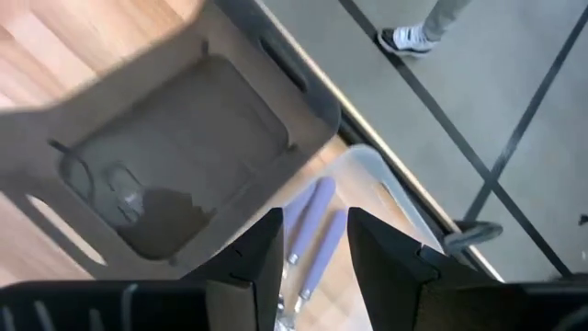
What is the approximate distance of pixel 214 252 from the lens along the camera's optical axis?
260mm

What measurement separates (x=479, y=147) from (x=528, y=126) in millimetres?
508

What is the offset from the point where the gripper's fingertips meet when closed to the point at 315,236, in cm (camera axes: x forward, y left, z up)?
(18.4, -1.2, -5.0)

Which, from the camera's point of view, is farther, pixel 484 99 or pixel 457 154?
pixel 484 99

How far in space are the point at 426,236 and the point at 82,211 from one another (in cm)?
28.6

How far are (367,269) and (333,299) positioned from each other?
230 millimetres

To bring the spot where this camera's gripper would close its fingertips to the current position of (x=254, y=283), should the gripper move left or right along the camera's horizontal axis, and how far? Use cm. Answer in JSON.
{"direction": "left", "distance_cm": 1.8}

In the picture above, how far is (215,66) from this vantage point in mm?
284

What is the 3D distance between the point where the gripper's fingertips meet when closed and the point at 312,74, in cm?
15.5

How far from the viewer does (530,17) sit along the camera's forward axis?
6.690 ft

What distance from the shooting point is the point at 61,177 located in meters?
0.228

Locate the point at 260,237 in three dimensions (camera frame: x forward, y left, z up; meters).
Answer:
(0.078, 0.008, -0.018)

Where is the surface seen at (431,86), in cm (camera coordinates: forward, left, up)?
(158.0, -74.1, 42.8)

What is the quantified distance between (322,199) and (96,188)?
0.648 ft

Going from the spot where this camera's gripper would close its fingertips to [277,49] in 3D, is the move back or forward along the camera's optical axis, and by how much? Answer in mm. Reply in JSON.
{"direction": "forward", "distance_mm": 126}

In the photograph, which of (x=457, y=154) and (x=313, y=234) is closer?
(x=313, y=234)

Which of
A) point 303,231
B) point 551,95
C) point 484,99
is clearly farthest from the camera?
point 551,95

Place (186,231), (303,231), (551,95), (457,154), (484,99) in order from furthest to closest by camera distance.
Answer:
(551,95) > (484,99) > (457,154) > (303,231) > (186,231)

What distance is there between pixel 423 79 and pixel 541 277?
134.0 cm

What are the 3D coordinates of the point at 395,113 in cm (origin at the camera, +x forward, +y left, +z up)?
(146.0, -50.6, 26.4)

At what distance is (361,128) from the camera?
1.058 feet

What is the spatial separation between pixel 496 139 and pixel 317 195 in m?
1.846

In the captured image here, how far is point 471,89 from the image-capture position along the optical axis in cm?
169.9

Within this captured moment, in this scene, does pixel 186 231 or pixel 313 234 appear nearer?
pixel 186 231

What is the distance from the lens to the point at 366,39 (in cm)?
145.4

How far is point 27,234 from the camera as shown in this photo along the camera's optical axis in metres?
0.216

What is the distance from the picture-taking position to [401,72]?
151.5 cm
